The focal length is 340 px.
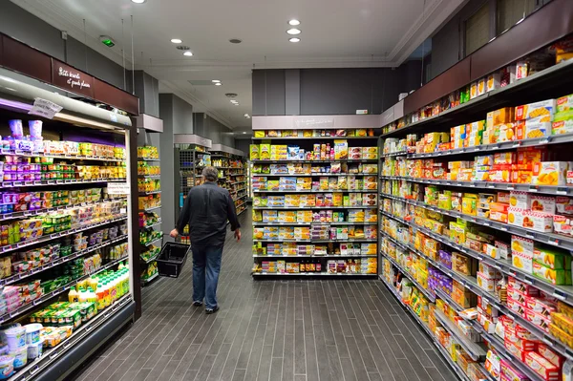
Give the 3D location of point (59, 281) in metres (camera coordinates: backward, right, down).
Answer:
(-3.62, -2.42, 0.97)

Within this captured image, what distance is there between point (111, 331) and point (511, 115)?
4.64m

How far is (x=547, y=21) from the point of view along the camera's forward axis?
2127 millimetres

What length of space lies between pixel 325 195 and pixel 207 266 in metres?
2.74

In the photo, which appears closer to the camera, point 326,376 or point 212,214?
point 326,376

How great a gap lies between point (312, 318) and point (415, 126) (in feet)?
10.1

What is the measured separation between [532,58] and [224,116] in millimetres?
13515

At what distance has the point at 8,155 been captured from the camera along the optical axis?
9.82 feet

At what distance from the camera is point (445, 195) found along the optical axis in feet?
12.4

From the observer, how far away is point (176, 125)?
976 cm

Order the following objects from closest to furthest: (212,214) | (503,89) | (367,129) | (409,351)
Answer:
(503,89)
(409,351)
(212,214)
(367,129)

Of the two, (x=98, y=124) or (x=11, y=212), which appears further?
(x=98, y=124)

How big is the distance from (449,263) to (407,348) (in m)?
1.13

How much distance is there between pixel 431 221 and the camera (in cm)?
417

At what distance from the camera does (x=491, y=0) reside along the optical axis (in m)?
3.86

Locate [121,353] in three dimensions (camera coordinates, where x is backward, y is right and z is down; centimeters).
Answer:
(-382, -186, 184)

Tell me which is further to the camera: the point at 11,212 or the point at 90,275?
the point at 90,275

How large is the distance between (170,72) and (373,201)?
16.2 feet

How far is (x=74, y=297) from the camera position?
3.74 m

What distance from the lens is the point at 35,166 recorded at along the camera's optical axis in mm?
3283

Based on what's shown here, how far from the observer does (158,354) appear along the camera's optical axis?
3.80 metres

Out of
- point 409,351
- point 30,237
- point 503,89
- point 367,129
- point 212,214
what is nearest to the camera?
point 503,89

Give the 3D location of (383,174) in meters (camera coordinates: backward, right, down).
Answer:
(-6.29, 1.80, -0.30)
